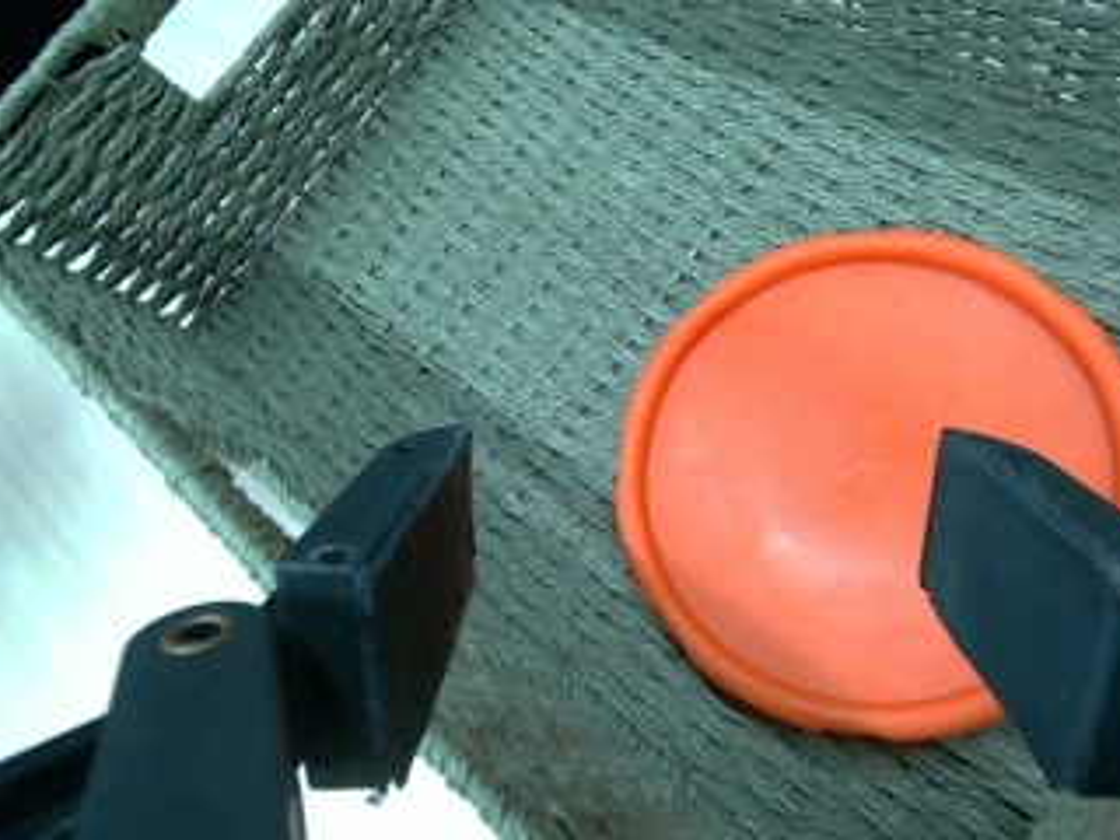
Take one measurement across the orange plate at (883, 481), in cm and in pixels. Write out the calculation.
True size ≈ 14.7 cm
Edges: (711, 677), (1032, 279)
Size in the image = √((1032 - 711)² + (677 - 279)²) = 511 px
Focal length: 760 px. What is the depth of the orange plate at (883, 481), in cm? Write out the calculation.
Distance from the camera = focal length × true size / size in the image = 760 × 14.7 / 511 = 21.9 cm
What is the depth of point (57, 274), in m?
0.279
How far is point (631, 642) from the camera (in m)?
0.247
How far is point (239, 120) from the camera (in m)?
0.315
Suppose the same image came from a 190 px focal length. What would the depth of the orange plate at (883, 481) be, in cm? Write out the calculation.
Distance from the camera = focal length × true size / size in the image = 190 × 14.7 / 511 = 5.5 cm
